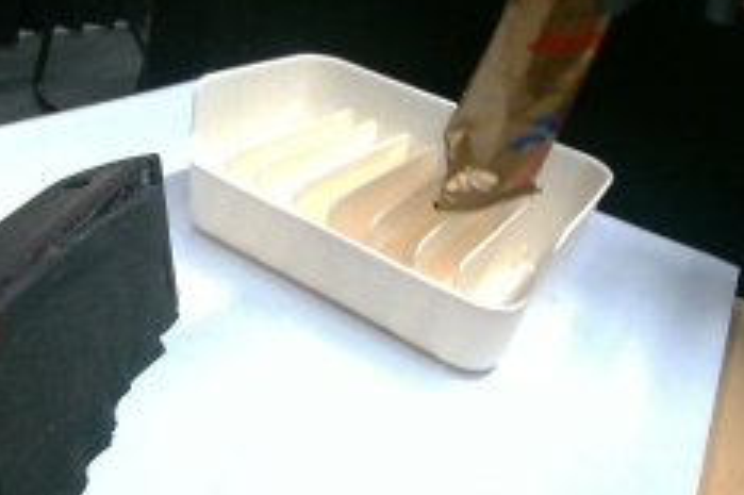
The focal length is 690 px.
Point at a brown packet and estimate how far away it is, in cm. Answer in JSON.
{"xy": [506, 122], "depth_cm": 37.2}
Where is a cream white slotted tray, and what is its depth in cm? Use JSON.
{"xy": [359, 142], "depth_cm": 46.8}
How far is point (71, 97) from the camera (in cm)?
201.9
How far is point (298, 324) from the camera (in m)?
0.37
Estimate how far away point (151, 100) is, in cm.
59.2
